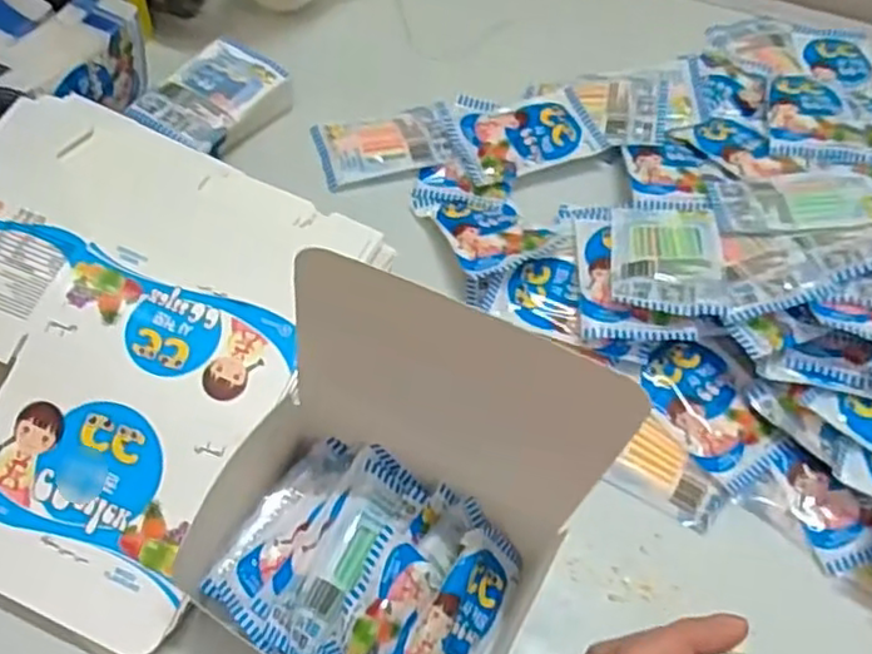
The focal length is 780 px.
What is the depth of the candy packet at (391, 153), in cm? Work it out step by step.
Edges: (320, 161), (448, 130)
Real size ≈ 9.4 cm
Size in the image = √((448 - 320)² + (161 - 130)²) = 132 px
Distance from the camera = focal length × real size / size in the image = 780 × 9.4 / 132 = 55.5 cm
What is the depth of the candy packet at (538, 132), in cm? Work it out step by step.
Edges: (458, 152), (596, 128)
Real size ≈ 10.0 cm
Size in the image = √((596 - 458)² + (152 - 128)²) = 140 px
Distance from the camera = focal length × real size / size in the image = 780 × 10.0 / 140 = 55.7 cm
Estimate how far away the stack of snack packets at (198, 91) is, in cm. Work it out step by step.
Edges: (125, 112), (290, 81)
Real size ≈ 11.9 cm
Size in the image = √((290 - 125)² + (112 - 81)²) = 168 px
Distance from the camera = focal length × real size / size in the image = 780 × 11.9 / 168 = 55.2 cm
